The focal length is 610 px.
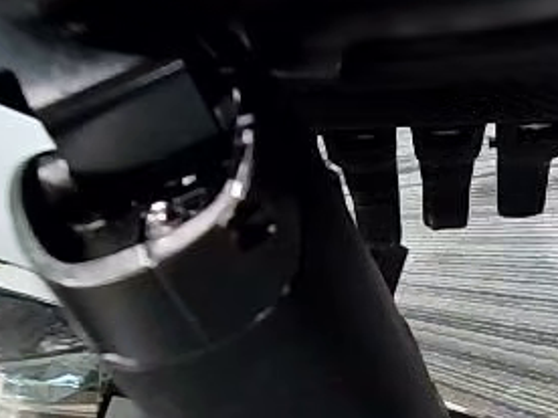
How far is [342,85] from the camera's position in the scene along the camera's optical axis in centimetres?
6.1

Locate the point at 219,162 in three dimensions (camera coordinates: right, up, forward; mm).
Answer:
(-5, 4, 55)

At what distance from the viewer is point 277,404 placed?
6.1 cm

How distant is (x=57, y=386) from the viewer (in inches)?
7.89

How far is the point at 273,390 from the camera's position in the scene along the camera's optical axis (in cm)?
6.0

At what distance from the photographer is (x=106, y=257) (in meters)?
0.054

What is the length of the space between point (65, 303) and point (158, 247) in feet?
0.036

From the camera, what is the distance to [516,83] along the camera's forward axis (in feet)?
0.199

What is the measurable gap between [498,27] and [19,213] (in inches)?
1.73

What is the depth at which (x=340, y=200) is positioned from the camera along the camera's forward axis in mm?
64

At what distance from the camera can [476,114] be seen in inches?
2.81

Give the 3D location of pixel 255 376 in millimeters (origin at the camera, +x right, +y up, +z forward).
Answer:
(-2, -16, 59)

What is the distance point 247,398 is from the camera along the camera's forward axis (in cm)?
6.0

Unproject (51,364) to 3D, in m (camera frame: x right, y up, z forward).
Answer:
(-0.070, -0.049, 0.199)
